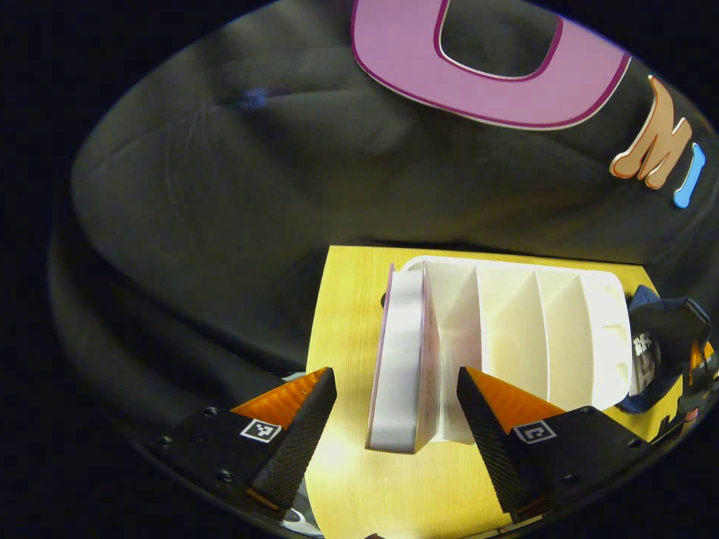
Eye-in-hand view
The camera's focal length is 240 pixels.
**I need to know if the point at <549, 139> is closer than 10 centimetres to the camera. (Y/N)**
N

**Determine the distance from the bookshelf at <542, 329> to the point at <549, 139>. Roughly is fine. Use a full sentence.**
The distance from the bookshelf at <542, 329> to the point at <549, 139> is 28 centimetres.

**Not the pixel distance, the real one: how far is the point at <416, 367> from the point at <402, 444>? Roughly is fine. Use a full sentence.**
The estimated distance from the point at <402, 444> to the point at <416, 367> is 6 centimetres.

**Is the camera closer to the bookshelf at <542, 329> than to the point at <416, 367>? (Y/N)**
N

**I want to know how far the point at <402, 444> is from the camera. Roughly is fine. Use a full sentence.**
The point at <402, 444> has a depth from the camera of 10 centimetres.

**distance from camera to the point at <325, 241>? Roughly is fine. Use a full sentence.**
The point at <325, 241> lies at roughly 46 centimetres from the camera.

